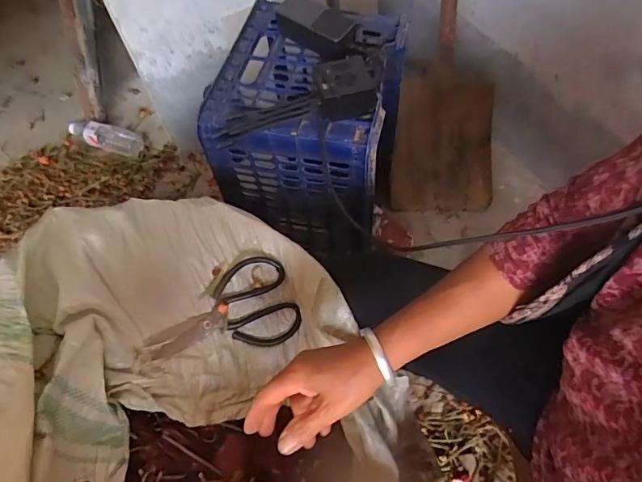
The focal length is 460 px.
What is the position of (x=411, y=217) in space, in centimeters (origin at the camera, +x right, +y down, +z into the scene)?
(22.1, -5.6, 112.1)

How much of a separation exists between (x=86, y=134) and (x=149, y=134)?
16.3 centimetres

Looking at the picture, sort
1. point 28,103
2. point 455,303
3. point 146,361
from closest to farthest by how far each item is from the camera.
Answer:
point 455,303 → point 146,361 → point 28,103

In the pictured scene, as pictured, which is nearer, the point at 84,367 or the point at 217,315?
the point at 84,367

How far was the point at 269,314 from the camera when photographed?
62.9 centimetres

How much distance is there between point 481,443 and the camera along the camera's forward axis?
848 mm

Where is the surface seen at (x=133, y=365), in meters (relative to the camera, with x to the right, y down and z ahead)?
(-0.237, 0.158, 0.586)

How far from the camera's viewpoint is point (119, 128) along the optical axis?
128.3 cm

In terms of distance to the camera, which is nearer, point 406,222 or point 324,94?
point 324,94

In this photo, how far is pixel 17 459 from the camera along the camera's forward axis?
1.426 feet

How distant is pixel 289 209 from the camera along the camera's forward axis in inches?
33.25

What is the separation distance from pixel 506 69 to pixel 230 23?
65.1 centimetres

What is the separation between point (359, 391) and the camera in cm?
41.3

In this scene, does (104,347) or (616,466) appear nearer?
(616,466)

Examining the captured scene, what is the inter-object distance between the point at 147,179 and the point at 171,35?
38.5 cm

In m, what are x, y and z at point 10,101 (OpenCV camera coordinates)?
(-0.947, -0.426, 1.412)

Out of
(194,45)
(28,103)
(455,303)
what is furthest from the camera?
(28,103)

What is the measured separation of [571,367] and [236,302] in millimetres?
398

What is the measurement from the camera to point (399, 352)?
1.369ft

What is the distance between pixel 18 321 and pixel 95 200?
2.513 feet

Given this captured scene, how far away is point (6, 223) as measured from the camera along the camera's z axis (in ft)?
3.834

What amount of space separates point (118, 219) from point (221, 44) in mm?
646

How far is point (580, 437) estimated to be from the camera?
364 millimetres
